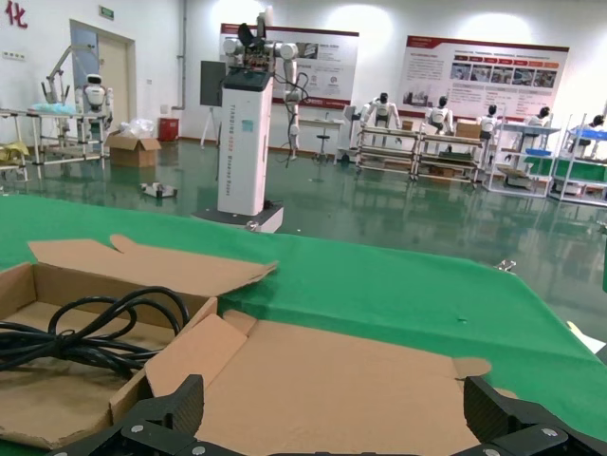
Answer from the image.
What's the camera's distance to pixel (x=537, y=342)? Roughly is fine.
Along the camera's viewing axis, pixel (x=537, y=342) is 0.5 meters out.

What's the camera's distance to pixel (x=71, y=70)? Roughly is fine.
Along the camera's viewing axis, pixel (x=71, y=70) is 5.3 meters out.

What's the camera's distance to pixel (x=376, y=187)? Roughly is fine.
Along the camera's viewing axis, pixel (x=376, y=187) is 5.2 meters out.

